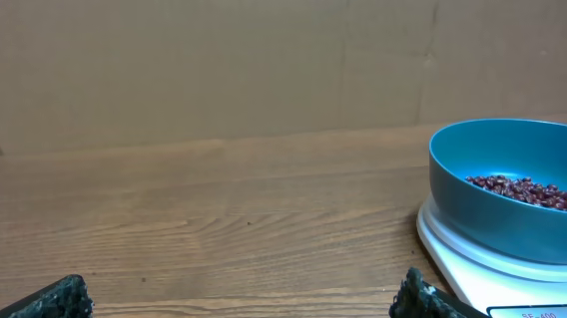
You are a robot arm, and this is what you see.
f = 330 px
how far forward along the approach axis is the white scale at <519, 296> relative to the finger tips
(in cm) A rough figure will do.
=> 11 cm.
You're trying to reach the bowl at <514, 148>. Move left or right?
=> Right.
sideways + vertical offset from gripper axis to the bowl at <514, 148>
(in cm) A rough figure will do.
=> Right by 28 cm, then down by 5 cm.
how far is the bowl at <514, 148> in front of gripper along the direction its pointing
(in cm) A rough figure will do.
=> 25 cm.
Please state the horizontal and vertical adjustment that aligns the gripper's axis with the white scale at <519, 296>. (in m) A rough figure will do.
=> Right by 0.21 m, then down by 0.12 m.
